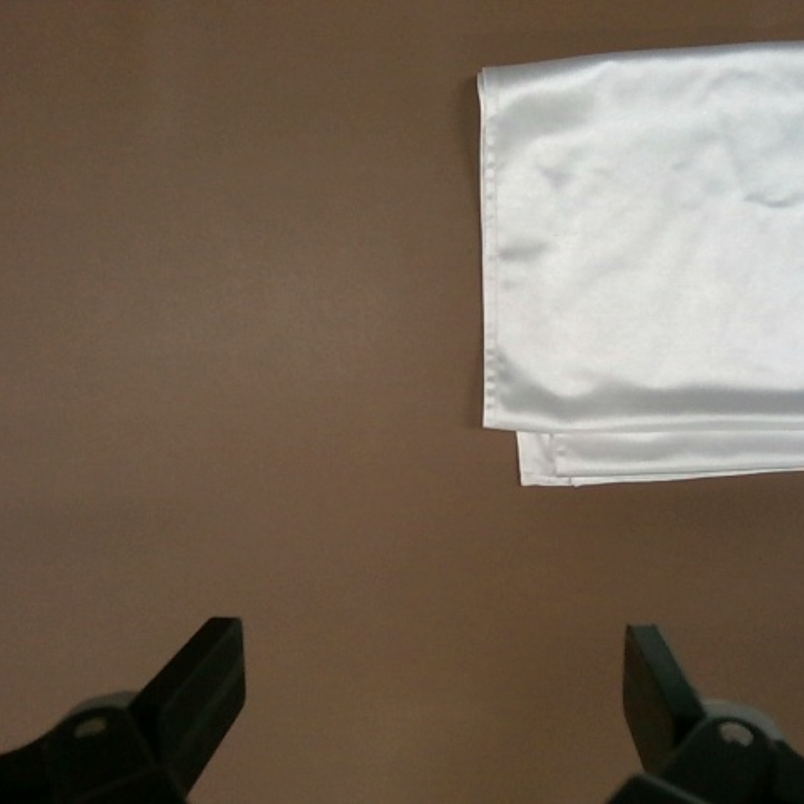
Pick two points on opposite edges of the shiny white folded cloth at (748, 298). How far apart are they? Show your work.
True size ~ 35.8 cm
Opposite edges: (733, 49), (759, 472)
Apparent size = sqrt((759 - 733)**2 + (472 - 49)**2) = 424 px
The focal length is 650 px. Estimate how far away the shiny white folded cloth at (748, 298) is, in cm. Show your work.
Distance = focal length * true size / apparent size = 650 * 35.8 / 424 = 54.9 cm
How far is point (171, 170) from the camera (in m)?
0.57
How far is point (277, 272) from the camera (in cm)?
57.2
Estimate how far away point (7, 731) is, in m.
0.62
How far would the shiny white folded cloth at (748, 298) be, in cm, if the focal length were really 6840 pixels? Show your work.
Distance = focal length * true size / apparent size = 6840 * 35.8 / 424 = 577.5 cm
